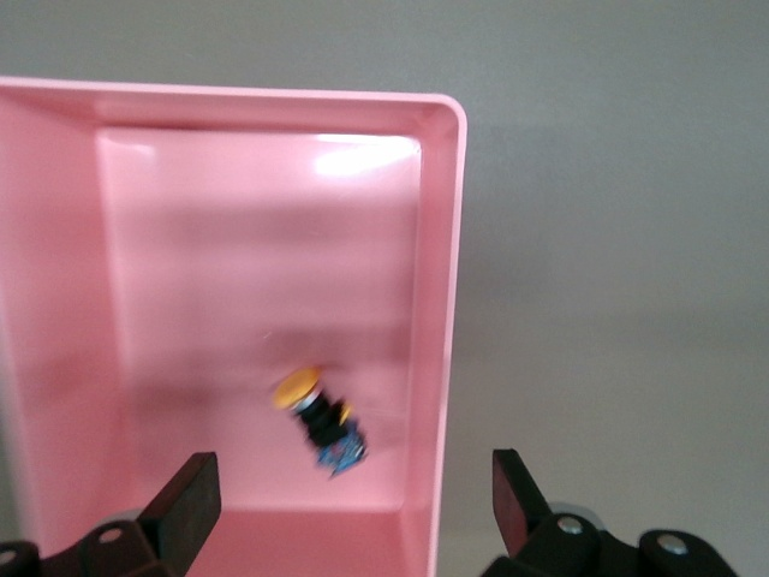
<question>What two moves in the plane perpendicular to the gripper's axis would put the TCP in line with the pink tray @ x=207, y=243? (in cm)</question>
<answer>11.5 to the left, 7.3 up</answer>
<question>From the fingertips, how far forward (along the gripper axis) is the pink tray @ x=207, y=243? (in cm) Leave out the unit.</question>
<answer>17.6</answer>
